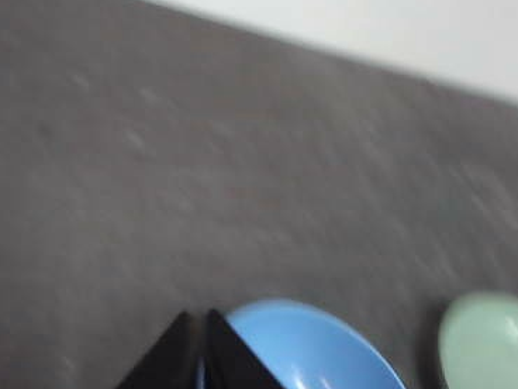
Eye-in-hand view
How far to the side of the end effector does the blue bowl at (331, 379) lie?
Answer:
right by 3.2 inches
Up or down relative to the camera picture to get the arm pointing at the blue bowl at (331, 379)?
Answer:
down
Going 6 inches along the direction the fingers point: short of the blue bowl at (331, 379) still? Return a boolean.
Answer:
true
